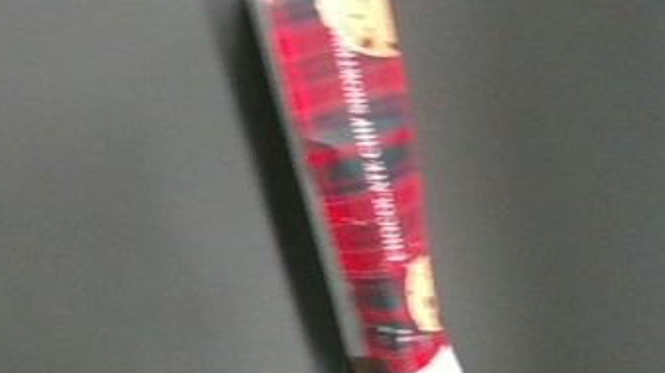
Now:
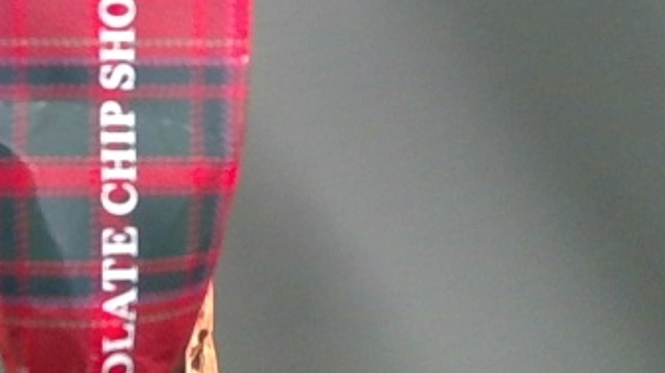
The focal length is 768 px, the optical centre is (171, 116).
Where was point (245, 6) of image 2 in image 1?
moved
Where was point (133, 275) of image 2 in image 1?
moved
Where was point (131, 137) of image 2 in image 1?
moved
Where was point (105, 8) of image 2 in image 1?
moved
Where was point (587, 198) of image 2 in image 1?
[625, 229]
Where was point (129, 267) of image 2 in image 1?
moved
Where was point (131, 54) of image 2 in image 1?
moved
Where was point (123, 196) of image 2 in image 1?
moved
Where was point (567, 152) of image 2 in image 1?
[626, 175]
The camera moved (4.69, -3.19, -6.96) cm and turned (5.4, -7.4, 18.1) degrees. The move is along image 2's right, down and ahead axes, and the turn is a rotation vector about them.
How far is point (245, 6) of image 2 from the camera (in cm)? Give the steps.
Same point in image 1: it moved, so can't triangulate
Depth by eye ≈ 8.2 cm
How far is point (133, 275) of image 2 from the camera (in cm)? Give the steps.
Same point in image 1: it moved, so can't triangulate
Depth by eye ≈ 8.5 cm
